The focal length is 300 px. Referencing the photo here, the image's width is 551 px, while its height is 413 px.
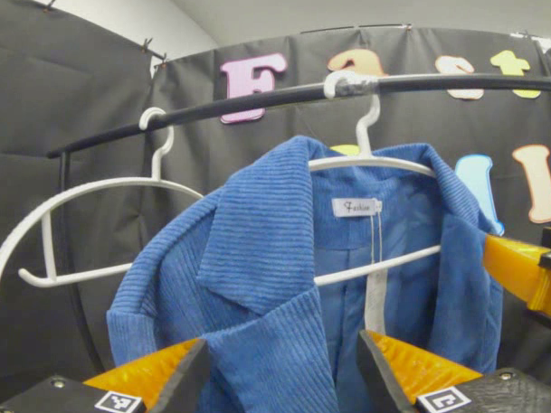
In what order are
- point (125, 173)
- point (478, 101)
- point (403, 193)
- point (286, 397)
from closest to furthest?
point (286, 397)
point (403, 193)
point (478, 101)
point (125, 173)

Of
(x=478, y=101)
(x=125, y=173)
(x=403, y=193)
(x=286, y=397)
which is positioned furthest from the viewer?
(x=125, y=173)

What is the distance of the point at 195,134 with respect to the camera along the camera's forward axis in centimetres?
107.6

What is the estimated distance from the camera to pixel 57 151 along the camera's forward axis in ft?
1.243

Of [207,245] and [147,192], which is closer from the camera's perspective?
[207,245]

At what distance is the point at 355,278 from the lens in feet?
0.805

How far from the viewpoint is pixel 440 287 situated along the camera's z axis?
0.830 ft

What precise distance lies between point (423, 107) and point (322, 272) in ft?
3.014

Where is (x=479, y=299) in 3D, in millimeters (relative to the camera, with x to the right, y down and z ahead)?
(205, 111, 226)

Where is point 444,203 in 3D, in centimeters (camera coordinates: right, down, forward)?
(16.6, -0.1, 25.1)

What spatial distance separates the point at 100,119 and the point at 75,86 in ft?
0.630

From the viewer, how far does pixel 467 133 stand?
79.9cm

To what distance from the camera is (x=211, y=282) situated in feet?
0.532

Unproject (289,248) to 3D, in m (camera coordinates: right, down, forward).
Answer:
(0.008, 0.027, 0.162)

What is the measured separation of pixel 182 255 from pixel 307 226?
7.7 cm

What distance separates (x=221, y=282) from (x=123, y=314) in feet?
0.222

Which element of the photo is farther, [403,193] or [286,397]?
[403,193]

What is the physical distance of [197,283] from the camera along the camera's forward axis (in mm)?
166

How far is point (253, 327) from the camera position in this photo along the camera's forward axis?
0.499ft

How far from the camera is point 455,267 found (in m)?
0.240

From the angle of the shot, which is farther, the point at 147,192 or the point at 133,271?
the point at 147,192

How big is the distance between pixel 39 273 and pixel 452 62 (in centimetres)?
171.9

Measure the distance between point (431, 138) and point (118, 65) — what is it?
4.304ft
